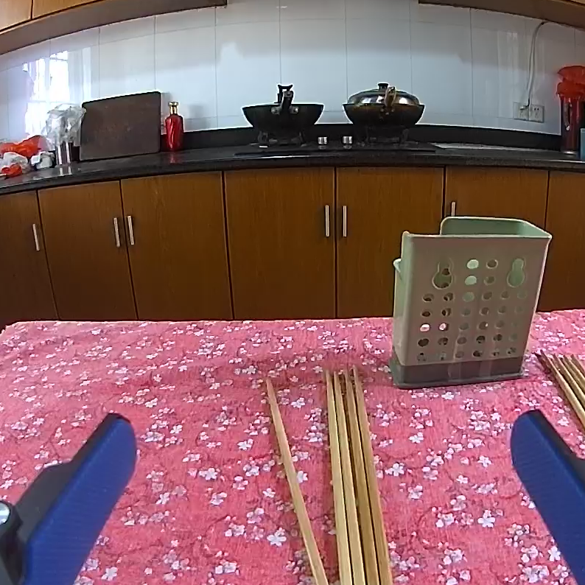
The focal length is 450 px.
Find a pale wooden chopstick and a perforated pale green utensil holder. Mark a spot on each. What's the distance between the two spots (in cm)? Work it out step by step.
Pale wooden chopstick: at (277, 421), depth ≈ 35.1 cm
Perforated pale green utensil holder: at (466, 281), depth ≈ 37.2 cm
Gap in the image plane ≈ 19.4 cm
Depth gap = 37.2 − 35.1 = 2.1 cm
Distance = √(gap in the image plane² + depth gap²) = √(19.4² + 2.1²) = 19.5 cm
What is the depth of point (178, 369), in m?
0.426
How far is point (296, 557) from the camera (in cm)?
23.1
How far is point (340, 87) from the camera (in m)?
1.932
